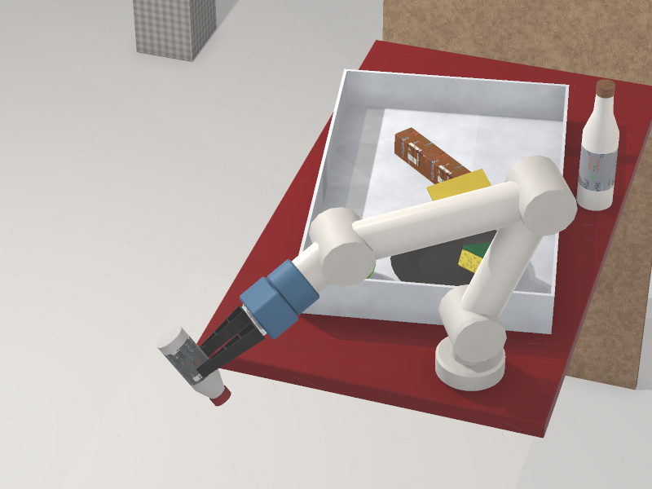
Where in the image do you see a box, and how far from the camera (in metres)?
(426, 156), 3.263 metres

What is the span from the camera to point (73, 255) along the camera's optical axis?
14.577 ft

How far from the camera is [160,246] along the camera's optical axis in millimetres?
4469

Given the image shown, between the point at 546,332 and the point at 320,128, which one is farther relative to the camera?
the point at 320,128

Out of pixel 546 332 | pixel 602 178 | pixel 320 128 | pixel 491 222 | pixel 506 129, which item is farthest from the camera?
pixel 320 128

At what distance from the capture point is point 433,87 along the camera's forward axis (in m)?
3.422

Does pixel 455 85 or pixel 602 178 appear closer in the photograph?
pixel 602 178

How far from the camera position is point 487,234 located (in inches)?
123.36

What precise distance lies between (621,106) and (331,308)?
79.2 cm

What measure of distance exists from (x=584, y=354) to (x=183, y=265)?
96.2 centimetres

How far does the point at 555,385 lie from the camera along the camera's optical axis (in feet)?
9.399

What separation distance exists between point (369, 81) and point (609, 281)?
0.787 meters

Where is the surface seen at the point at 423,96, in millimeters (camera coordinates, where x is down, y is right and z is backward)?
(-265, 174, -3436)

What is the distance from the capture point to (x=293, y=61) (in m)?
5.114

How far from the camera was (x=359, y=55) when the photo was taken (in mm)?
5139

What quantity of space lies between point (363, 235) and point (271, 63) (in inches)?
95.08

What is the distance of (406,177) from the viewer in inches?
129.45

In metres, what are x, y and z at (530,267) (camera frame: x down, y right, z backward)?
(0.037, 0.329, -3.087)
